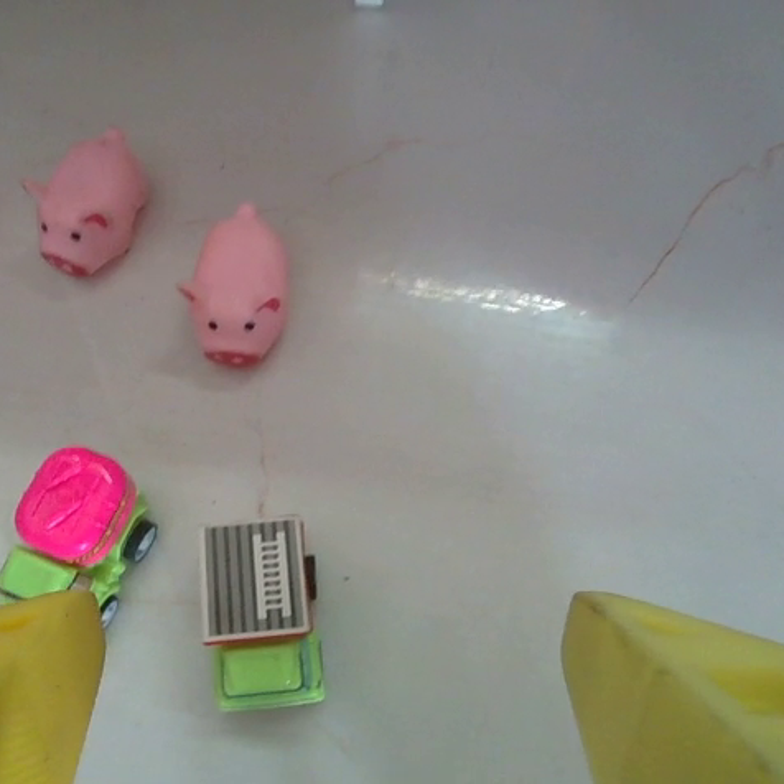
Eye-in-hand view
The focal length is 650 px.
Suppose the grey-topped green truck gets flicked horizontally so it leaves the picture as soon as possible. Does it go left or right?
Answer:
left
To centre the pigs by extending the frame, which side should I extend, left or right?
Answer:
left
